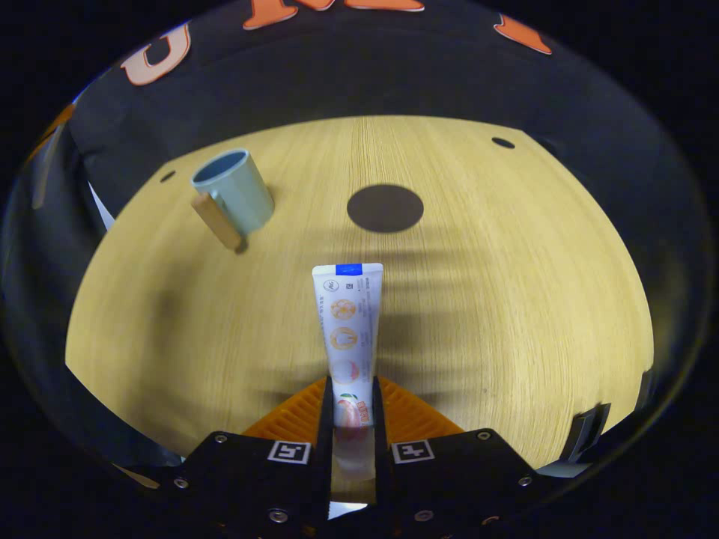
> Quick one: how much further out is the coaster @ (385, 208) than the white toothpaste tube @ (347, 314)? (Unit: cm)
Approximately 15.7 centimetres.
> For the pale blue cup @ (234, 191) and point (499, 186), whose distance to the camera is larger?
Point (499, 186).
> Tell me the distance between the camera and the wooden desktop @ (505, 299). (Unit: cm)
Approximately 19.2 centimetres.
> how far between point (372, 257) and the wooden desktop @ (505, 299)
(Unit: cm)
Approximately 13.6 centimetres.
